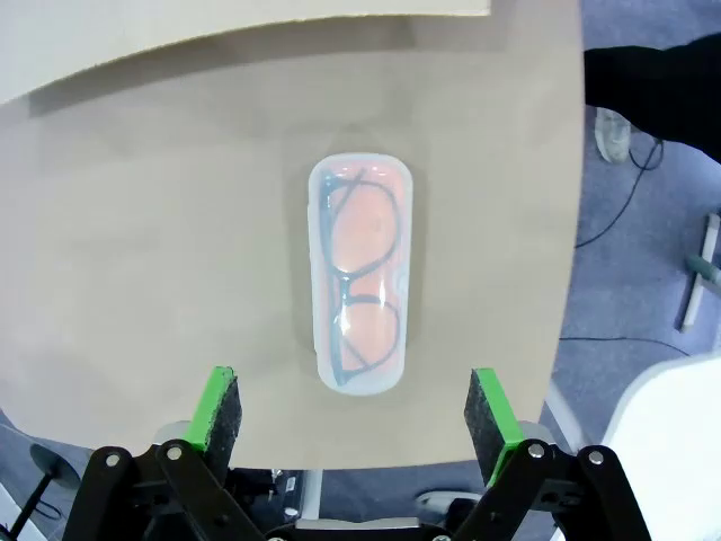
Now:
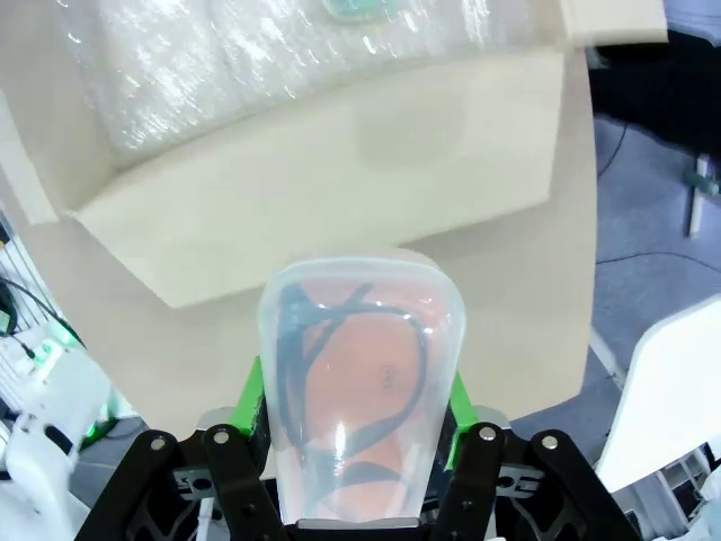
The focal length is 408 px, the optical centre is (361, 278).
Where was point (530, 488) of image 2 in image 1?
on the gripper
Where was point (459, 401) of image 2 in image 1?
on the gripper
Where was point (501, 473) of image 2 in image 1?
on the gripper
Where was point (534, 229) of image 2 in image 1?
[475, 116]
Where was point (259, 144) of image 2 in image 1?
out of view
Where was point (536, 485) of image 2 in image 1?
on the gripper
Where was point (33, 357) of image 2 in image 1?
out of view
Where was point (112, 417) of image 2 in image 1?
out of view
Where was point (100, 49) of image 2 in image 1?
out of view
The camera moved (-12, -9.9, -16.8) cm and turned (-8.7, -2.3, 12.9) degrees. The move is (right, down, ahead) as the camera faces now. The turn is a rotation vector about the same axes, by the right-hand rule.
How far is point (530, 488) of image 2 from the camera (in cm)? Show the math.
Match in image 1: it moves with the camera, so can't triangulate
Depth ~ 9.2 cm
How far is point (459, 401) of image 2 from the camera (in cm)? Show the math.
Match in image 1: it moves with the camera, so can't triangulate
Depth ~ 12.0 cm
